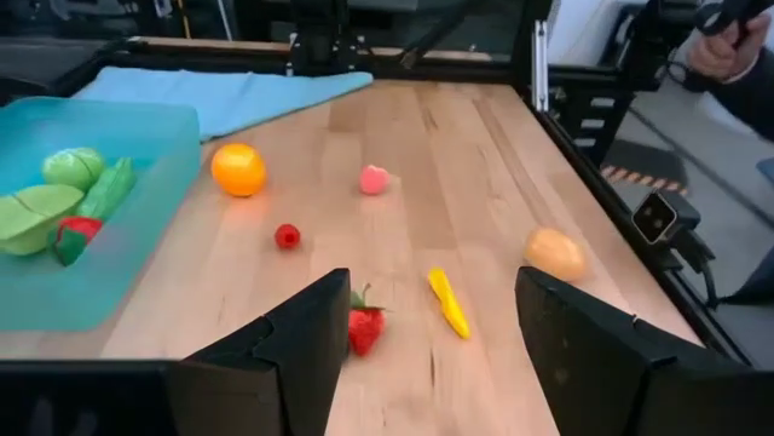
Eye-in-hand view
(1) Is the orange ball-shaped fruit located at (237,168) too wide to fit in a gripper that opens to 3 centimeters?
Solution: Yep.
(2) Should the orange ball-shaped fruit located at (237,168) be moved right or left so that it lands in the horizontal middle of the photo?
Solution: right
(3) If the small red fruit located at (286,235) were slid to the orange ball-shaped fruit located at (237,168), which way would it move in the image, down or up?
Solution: up
